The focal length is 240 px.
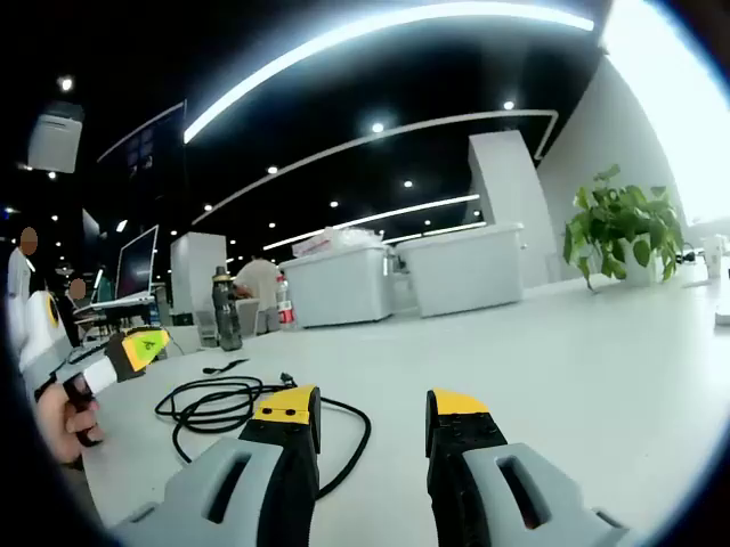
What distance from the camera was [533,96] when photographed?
6.249 ft

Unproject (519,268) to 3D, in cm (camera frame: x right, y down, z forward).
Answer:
(42.4, -1.5, 64.3)

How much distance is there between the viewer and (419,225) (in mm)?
5520

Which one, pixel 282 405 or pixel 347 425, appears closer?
pixel 282 405

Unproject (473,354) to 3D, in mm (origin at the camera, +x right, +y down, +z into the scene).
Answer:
(135, 116, 311)

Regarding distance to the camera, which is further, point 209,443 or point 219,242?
point 219,242

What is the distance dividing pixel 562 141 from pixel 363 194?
377.1 centimetres

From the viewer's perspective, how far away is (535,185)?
93.85 inches

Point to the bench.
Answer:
[593,354]

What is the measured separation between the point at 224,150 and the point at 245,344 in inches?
121.35

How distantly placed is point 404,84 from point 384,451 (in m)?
2.85

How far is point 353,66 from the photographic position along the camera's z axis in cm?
168.6

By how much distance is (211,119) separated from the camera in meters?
1.43

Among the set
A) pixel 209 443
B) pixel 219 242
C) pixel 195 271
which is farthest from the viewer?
pixel 219 242

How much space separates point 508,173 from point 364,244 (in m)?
2.60

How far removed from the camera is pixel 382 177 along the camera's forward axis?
4085mm

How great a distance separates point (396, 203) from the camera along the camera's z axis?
5.19 metres

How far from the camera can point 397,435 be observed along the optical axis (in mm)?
154
